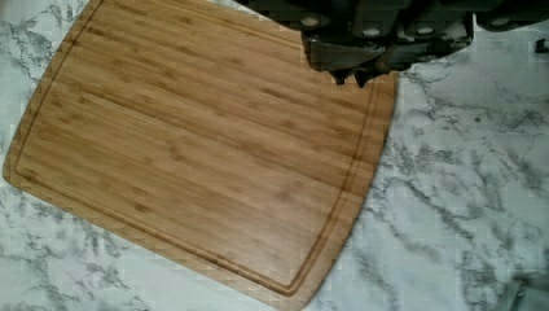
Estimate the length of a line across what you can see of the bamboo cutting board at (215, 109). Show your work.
Actual size ≈ 29.1 cm
Endpoints: (152, 249), (257, 19)
Size in the image = sqrt((257 - 152)^2 + (249 - 19)^2) = 253 px
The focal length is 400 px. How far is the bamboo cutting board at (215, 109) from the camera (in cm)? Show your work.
Depth = focal length * actual size / size in the image = 400 * 29.1 / 253 = 46.0 cm
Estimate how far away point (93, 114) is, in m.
0.480
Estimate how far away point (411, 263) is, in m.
0.413
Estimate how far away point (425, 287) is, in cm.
40.6
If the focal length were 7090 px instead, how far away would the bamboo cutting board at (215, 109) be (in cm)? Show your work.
Depth = focal length * actual size / size in the image = 7090 * 29.1 / 253 = 815.5 cm
